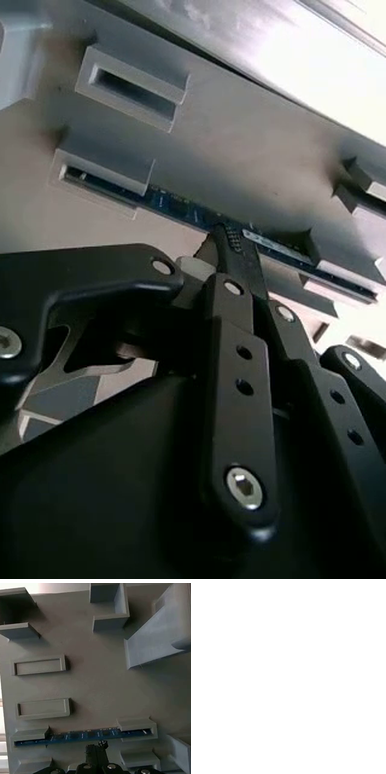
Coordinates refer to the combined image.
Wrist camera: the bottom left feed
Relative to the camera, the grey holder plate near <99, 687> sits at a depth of 0.216 metres.
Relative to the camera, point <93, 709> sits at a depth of 0.215 metres.
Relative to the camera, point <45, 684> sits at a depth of 0.213 metres.
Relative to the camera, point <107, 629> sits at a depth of 0.214 metres.
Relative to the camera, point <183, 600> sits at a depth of 0.081 metres.
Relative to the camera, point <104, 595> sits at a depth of 0.201 metres.
